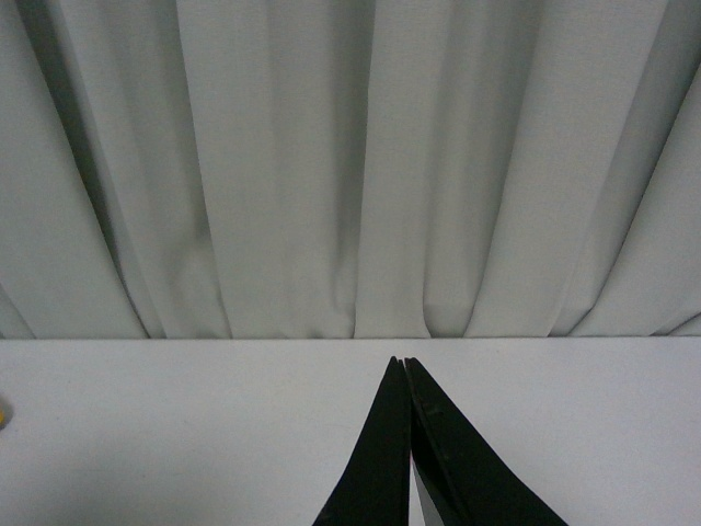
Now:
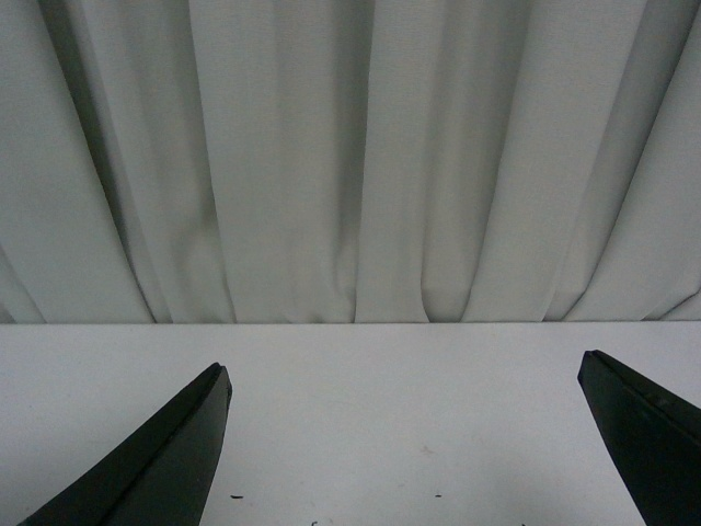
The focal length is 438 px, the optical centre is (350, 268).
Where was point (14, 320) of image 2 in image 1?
[3, 335]
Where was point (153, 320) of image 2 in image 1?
[147, 335]
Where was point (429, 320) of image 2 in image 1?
[431, 335]
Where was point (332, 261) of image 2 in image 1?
[331, 276]
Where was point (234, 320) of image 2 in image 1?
[230, 335]
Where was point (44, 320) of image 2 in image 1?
[32, 335]
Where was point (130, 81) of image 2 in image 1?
[118, 91]
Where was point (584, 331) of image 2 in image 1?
[591, 347]
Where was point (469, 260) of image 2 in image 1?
[473, 275]
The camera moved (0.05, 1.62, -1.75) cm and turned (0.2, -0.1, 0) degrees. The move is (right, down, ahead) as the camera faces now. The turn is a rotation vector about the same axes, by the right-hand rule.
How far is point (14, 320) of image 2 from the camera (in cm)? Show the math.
In image 1: (3, 335)
Lens distortion: small
Without the rotation = (3, 335) rotated by (-0.2, 0.1, 0) degrees = (4, 336)
Disparity in y = 336 - 320 = 16 px
Pixels from centre = 336 - 268 = 68 px
Depth = (focal length * move down - pixels from centre * move ahead) / disparity = (438 * 1.62 - 68 * (-1.75)) / 16 = (709.56 - (-119)) / 16 = 828.56 / 16 = 51.8 cm
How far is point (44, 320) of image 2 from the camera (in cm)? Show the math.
In image 1: (32, 335)
Lens distortion: small
Without the rotation = (32, 335) rotated by (-0.2, 0.1, 0) degrees = (33, 336)
Disparity in y = 336 - 320 = 16 px
Pixels from centre = 336 - 268 = 68 px
Depth = (focal length * move down - pixels from centre * move ahead) / disparity = (438 * 1.62 - 68 * (-1.75)) / 16 = (709.56 - (-119)) / 16 = 828.56 / 16 = 51.8 cm
